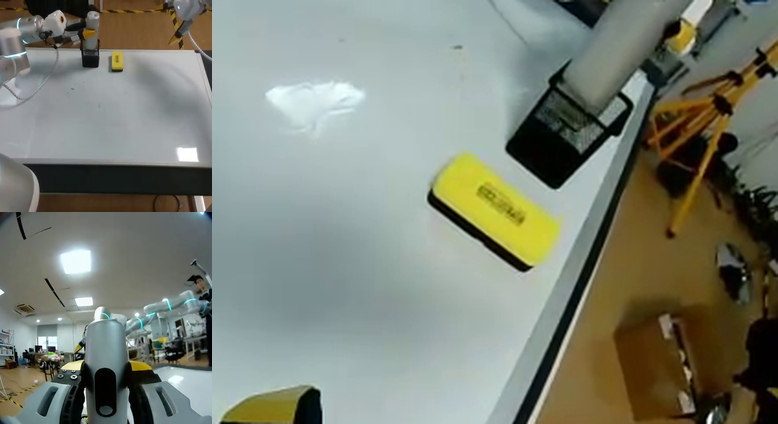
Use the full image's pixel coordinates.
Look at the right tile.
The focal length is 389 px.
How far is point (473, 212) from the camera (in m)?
0.305
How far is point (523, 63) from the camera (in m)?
0.486
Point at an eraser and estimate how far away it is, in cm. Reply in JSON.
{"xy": [494, 212], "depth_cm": 31.4}
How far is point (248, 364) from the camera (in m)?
0.184
